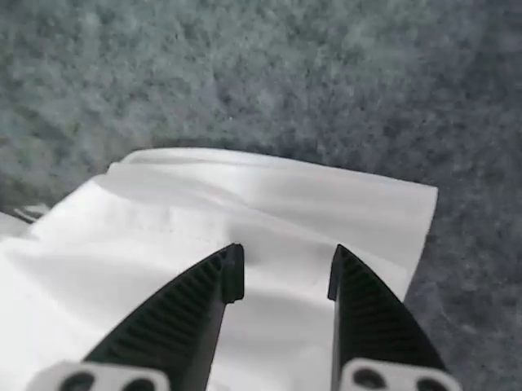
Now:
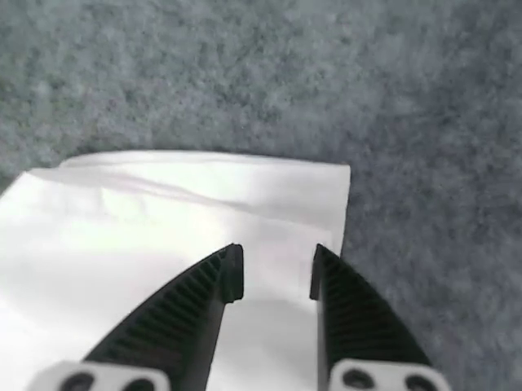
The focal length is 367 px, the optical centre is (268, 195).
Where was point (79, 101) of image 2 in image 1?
[127, 33]
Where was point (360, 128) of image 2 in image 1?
[456, 67]
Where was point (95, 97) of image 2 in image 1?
[145, 28]
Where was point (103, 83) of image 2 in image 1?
[156, 11]
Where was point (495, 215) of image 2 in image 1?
out of view
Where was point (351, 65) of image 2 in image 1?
out of view
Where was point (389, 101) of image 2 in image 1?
[493, 34]
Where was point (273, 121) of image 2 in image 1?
[352, 58]
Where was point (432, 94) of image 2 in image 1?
out of view
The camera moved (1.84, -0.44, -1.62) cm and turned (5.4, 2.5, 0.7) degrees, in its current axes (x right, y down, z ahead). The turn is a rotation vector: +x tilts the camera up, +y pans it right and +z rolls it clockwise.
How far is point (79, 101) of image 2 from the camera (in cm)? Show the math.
Match in image 1: (127, 33)
Lens distortion: small
Corrected for the turn = (127, 33) rotated by (-5.4, -2.5, -0.7) degrees = (112, 72)
Parallax in x = 112 - 79 = 33 px
Pixels from centre = 112 - 268 = -156 px
Depth = (focal length * move right - pixels from centre * move ahead) / parallax = (367 * 1.84 - (-156) * (-1.62)) / 33 = (675.28 - 252.72) / 33 = 422.56 / 33 = 12.8 cm
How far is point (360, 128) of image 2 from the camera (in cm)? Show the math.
Match in image 1: (456, 67)
Lens distortion: small
Corrected for the turn = (456, 67) rotated by (-5.4, -2.5, -0.7) degrees = (430, 105)
Parallax in x = 430 - 360 = 70 px
Pixels from centre = 430 - 268 = 162 px
Depth = (focal length * move right - pixels from centre * move ahead) / parallax = (367 * 1.84 - 162 * (-1.62)) / 70 = (675.28 - (-262.44)) / 70 = 937.72 / 70 = 13.4 cm
